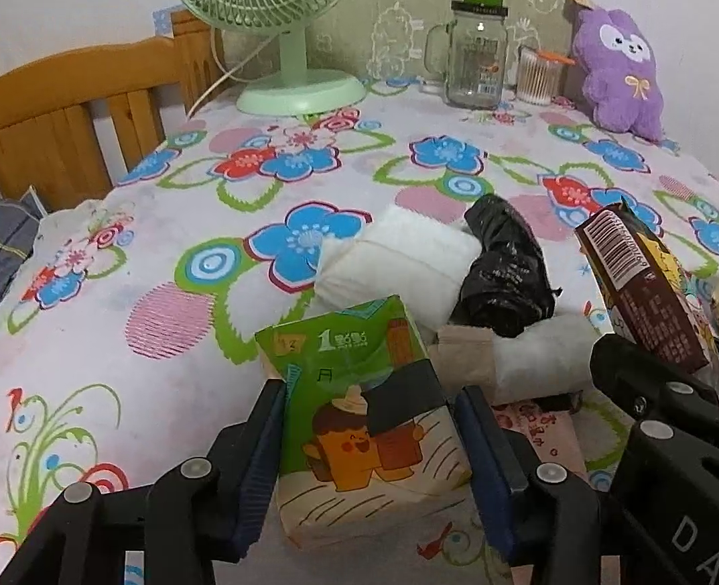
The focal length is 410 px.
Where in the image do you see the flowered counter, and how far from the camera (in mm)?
(165, 232), 282 mm

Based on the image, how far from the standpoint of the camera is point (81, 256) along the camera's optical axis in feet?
0.87

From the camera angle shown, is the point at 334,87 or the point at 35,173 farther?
the point at 35,173

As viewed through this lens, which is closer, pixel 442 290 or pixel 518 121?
pixel 442 290

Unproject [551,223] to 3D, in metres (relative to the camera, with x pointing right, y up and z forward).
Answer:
(0.144, 0.052, 0.283)

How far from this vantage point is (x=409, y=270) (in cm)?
20.6

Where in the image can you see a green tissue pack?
(360, 406)

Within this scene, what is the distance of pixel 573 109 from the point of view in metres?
0.51

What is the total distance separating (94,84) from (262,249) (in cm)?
60.3

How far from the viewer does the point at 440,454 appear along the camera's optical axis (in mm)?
101

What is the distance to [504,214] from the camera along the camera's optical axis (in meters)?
0.22

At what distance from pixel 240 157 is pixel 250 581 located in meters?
0.35

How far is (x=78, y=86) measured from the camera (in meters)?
0.55

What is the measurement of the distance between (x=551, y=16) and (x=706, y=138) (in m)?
0.41

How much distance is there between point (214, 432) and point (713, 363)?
0.635ft

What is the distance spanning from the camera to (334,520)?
92mm

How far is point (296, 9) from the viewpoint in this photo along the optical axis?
35.7 cm

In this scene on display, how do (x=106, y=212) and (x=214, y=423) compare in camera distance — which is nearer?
(x=214, y=423)

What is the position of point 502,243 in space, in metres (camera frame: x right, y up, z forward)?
(0.075, 0.026, 0.206)
